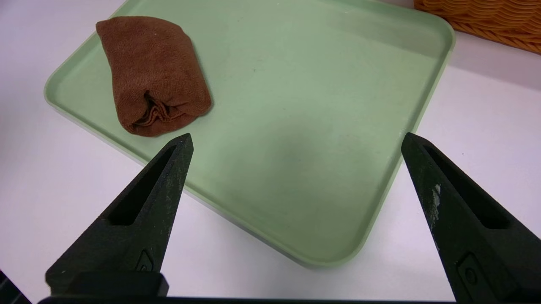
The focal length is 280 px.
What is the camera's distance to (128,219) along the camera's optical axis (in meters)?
0.080

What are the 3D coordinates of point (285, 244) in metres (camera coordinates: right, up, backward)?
(0.010, -0.071, -0.214)

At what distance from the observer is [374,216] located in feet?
0.677

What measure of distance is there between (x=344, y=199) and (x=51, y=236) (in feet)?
0.871

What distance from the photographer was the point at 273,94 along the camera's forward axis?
0.274 m

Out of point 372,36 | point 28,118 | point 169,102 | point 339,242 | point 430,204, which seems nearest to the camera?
point 430,204

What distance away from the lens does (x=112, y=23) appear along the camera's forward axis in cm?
26.0

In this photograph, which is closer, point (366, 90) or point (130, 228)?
point (130, 228)

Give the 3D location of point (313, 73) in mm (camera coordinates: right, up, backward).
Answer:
(41, 82, -278)

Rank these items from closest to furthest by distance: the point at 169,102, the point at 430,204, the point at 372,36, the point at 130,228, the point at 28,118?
the point at 130,228 → the point at 430,204 → the point at 169,102 → the point at 372,36 → the point at 28,118

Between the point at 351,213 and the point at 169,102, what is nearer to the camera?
the point at 351,213

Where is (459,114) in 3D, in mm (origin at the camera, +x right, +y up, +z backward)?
(164, 35, -238)

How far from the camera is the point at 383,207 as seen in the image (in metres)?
0.216

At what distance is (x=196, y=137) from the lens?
0.266m

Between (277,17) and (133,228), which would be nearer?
(133,228)

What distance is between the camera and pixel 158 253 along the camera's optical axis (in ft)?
0.269

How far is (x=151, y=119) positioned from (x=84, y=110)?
112 millimetres

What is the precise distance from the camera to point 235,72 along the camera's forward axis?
0.960 ft

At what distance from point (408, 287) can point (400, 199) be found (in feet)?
0.209

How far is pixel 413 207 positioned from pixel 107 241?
0.211 m

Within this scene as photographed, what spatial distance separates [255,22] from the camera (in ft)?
1.051

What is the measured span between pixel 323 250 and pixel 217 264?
8.4 centimetres

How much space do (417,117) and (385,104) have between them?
0.098 feet
